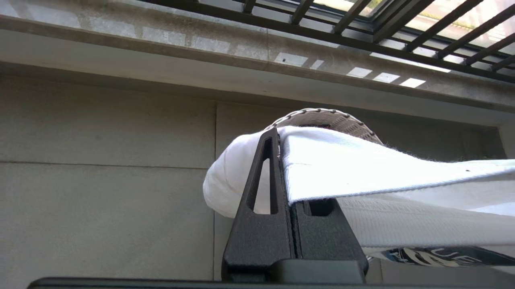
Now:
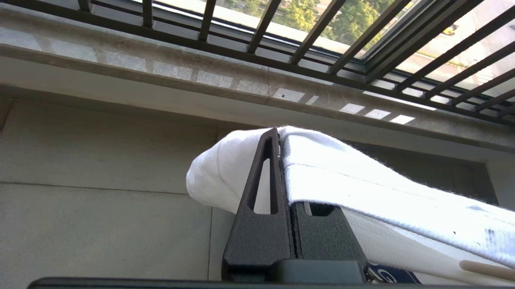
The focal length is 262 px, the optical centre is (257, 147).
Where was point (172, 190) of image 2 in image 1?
[173, 165]
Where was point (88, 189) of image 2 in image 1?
[86, 166]
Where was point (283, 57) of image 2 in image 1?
[282, 16]
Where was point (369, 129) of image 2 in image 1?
[376, 94]
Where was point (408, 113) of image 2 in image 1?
[419, 76]
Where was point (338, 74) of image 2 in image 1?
[343, 33]
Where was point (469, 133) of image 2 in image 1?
[483, 95]
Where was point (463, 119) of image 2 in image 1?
[477, 80]
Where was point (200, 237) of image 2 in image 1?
[203, 210]
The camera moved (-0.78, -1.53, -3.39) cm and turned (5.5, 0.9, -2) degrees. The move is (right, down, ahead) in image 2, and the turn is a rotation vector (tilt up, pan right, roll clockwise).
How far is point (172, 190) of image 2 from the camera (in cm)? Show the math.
In image 1: (173, 165)
Lens distortion: small
With the camera's turn undone = (173, 165) rotated by (-5.5, -0.9, 2) degrees = (166, 188)
Parallax in x = 166 - 172 = -6 px, too small to triangulate
Estimated depth ~ 86.5 cm
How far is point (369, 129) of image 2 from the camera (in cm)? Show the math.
In image 1: (376, 94)
Lens distortion: small
With the camera's turn undone = (376, 94) rotated by (-5.5, -0.9, 2) degrees = (371, 124)
Parallax in y = 124 - 129 = -5 px, too small to triangulate
Estimated depth ~ 98.8 cm
